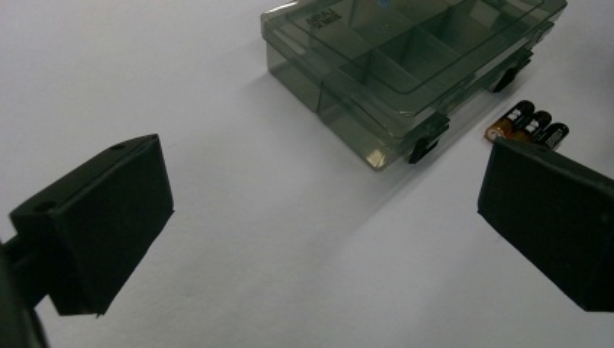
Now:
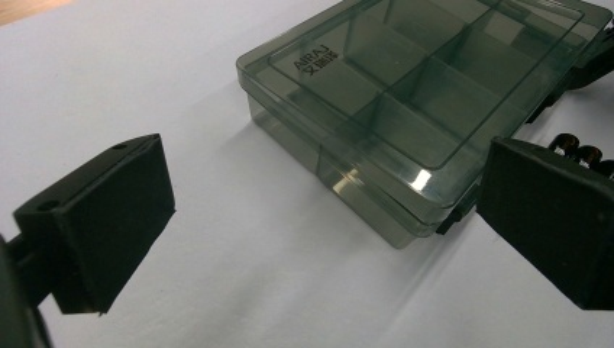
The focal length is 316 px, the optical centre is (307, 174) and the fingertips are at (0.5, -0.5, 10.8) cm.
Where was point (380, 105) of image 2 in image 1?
[372, 57]
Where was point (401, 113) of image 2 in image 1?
[389, 64]
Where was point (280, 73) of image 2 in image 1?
[295, 25]
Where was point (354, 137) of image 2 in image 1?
[348, 73]
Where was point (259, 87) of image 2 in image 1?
[277, 36]
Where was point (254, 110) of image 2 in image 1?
[270, 61]
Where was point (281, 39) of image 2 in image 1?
[298, 5]
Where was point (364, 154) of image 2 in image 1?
[356, 85]
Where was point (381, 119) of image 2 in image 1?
[373, 68]
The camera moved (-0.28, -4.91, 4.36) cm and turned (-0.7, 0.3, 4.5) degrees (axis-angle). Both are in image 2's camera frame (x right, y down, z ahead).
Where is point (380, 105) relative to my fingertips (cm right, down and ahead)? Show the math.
Match in image 1: (372, 57)
Lens distortion: small
Without the rotation = (372, 57) rotated by (0.7, -0.3, -4.5) degrees = (361, 48)
Disparity in y = 48 - 105 = -57 px
Pixels from centre = 48 - 174 = -126 px
Depth = (focal length * move down - pixels from centre * move ahead) / disparity = (316 * (-4.91) - (-126) * 4.36) / (-57) = (-1551.56 - (-549.36)) / (-57) = -1002.2 / (-57) = 17.6 cm
Right of the camera = (x - centre x) * depth / focal length = (380 - 307) * 17.6 / 316 = 4.1 cm
Down from the camera = (y - centre y) * depth / focal length = (105 - 174) * 17.6 / 316 = -3.8 cm
Offset = (right, down, depth) - fingertips = (4.1, -3.8, 17.6) - (0.5, -0.5, 10.8) = (3.6, -3.3, 6.8) cm
Between the fingers? no
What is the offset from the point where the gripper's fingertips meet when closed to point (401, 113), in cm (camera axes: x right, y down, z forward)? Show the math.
Match in image 1: (389, 64)
Lens distortion: small
Without the rotation = (389, 64) rotated by (0.7, -0.3, -4.5) degrees = (379, 54)
Disparity in y = 54 - 113 = -59 px
Pixels from centre = 54 - 174 = -120 px
Depth = (focal length * move down - pixels from centre * move ahead) / disparity = (316 * (-4.91) - (-120) * 4.36) / (-59) = (-1551.56 - (-523.2)) / (-59) = -1028.36 / (-59) = 17.4 cm
Right of the camera = (x - centre x) * depth / focal length = (401 - 307) * 17.4 / 316 = 5.2 cm
Down from the camera = (y - centre y) * depth / focal length = (113 - 174) * 17.4 / 316 = -3.4 cm
Offset = (right, down, depth) - fingertips = (5.2, -3.4, 17.4) - (0.5, -0.5, 10.8) = (4.7, -2.9, 6.6) cm
Between the fingers? no
